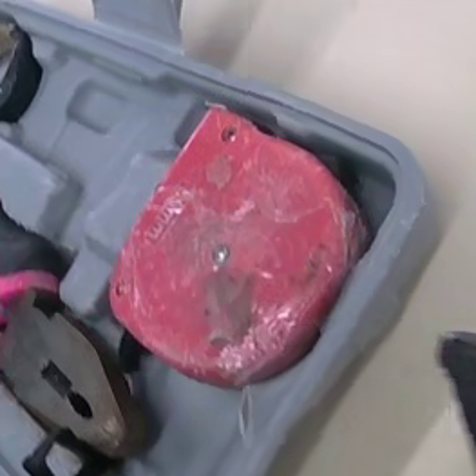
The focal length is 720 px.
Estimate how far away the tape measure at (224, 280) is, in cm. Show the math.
Physical size: about 5.6 cm
Opposite edges: (177, 369), (298, 146)
Size in the image = sqrt((298 - 177)^2 + (369 - 146)^2) = 254 px
Distance = focal length * physical size / size in the image = 720 * 5.6 / 254 = 15.9 cm
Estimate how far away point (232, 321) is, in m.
0.15
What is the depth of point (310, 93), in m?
0.18
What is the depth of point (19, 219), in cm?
21.8
